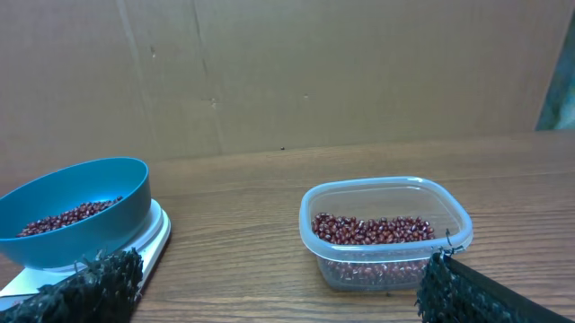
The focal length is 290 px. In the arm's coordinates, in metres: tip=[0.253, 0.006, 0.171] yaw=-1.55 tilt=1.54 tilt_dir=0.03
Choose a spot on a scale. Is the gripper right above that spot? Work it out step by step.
Scale: pixel (148, 240)
Going straight down, the gripper lands: below the picture
Gap right in the picture ≈ -0.185 m
Gap up in the picture ≈ 0.203 m
Picture right, in the arm's axes = (cos(yaw), sin(yaw)) = (cos(-1.55), sin(-1.55)) = (0.021, -1.000)
Picture up, in the arm's axes = (-sin(yaw), cos(yaw)) = (1.000, 0.021)
Move = gap right × picture right + gap up × picture up = -0.185 × (0.021, -1.000) + 0.203 × (1.000, 0.021) = (0.199, 0.189) m
New position = tip + move = (0.253, 0.006) + (0.199, 0.189) = (0.452, 0.195) m
Distance to move = √(0.199² + 0.189²) = 0.274 m
Lined up (within 0.02 m)? 0.274 ≥ 0.02, so no
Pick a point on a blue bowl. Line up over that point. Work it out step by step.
Blue bowl: pixel (94, 180)
Going straight down, the gripper lands: below the picture
Gap right in the picture ≈ -0.283 m
Gap up in the picture ≈ 0.281 m
Picture right, in the arm's axes = (cos(yaw), sin(yaw)) = (cos(-1.55), sin(-1.55)) = (0.021, -1.000)
Picture up, in the arm's axes = (-sin(yaw), cos(yaw)) = (1.000, 0.021)
Move = gap right × picture right + gap up × picture up = -0.283 × (0.021, -1.000) + 0.281 × (1.000, 0.021) = (0.275, 0.289) m
New position = tip + move = (0.253, 0.006) + (0.275, 0.289) = (0.528, 0.295) m
Distance to move = √(0.275² + 0.289²) = 0.399 m
Already lined up (within 0.02 m)? 0.399 ≥ 0.02, so no
